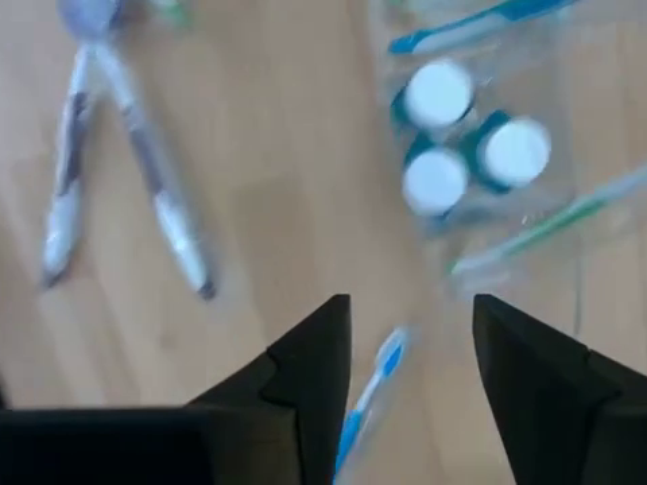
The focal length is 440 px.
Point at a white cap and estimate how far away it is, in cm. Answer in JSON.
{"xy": [440, 89], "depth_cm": 15.7}
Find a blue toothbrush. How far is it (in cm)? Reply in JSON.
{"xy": [392, 350], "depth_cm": 27.2}
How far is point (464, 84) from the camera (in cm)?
15.6
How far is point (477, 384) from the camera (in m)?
0.28
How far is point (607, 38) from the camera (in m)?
0.24
